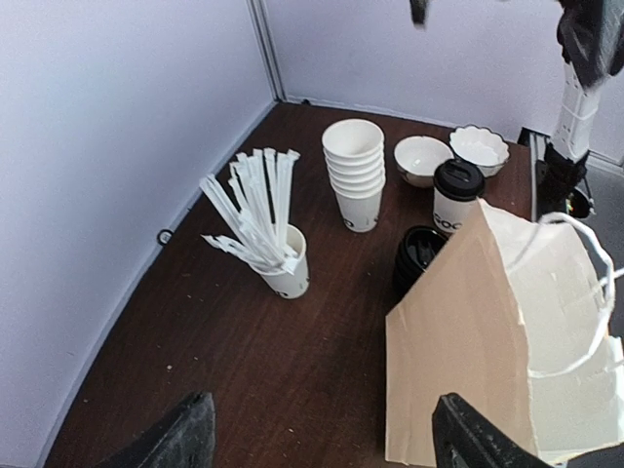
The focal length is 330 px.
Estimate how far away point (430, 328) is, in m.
0.315
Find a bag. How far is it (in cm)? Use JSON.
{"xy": [494, 329], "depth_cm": 21.1}
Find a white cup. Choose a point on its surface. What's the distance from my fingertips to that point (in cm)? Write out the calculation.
Where the fingertips would meet: at (324, 413), depth ≈ 9.3 cm
White cup: at (354, 138), depth ≈ 48.0 cm
Ahead = object depth - fingertip depth = 48.0 - 9.3 = 38.7 cm
Right of the fingertips ≈ 5.0 cm
Down from the fingertips ≈ -21.3 cm
Total distance = √(ahead² + right² + down²) = √(38.7² + 5.0² + (-21.3)²) = 44.5 cm
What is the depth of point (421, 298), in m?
0.347
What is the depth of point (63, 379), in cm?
48.0
